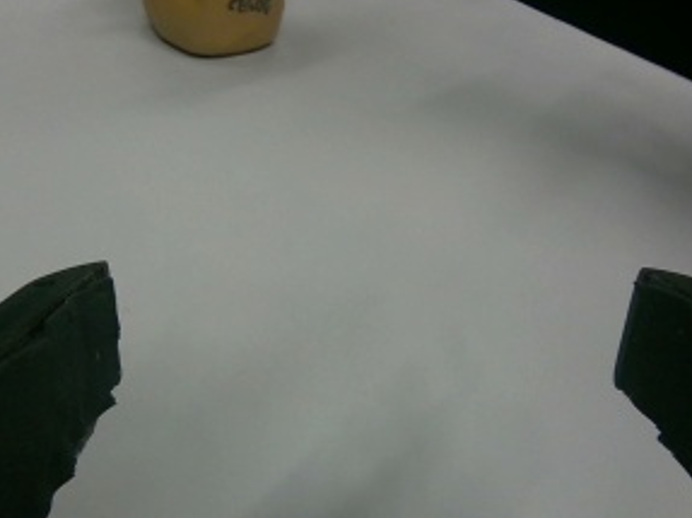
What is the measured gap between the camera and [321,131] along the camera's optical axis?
283 millimetres

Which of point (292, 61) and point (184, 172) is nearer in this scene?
point (184, 172)

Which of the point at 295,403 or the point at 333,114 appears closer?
the point at 295,403

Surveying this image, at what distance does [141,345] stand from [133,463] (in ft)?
0.129

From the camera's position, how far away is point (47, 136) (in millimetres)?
227

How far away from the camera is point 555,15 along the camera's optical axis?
0.577 metres

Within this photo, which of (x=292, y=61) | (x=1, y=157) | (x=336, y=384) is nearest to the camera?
(x=336, y=384)

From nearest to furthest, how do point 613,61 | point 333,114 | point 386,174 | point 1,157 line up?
point 1,157 → point 386,174 → point 333,114 → point 613,61

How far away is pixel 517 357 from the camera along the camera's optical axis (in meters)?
0.205

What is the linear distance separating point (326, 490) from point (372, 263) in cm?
9.8

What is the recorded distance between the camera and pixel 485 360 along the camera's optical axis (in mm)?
200

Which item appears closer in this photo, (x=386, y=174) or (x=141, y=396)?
(x=141, y=396)

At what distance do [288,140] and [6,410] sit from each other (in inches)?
8.88

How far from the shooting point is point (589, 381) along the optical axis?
20.6cm

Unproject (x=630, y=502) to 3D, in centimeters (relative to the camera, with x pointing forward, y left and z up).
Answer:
(17.4, -9.3, -8.0)

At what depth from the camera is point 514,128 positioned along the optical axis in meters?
0.342

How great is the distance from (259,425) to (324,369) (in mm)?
31

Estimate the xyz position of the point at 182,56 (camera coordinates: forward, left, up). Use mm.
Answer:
(304, 96, 119)

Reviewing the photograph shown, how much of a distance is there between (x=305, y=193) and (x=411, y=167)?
6.7 cm

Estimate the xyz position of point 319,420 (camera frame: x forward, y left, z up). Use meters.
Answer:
(0.165, 0.009, -0.051)

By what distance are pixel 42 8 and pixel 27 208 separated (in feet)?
0.593

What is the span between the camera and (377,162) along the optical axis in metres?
0.275

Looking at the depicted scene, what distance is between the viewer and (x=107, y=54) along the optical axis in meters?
0.287
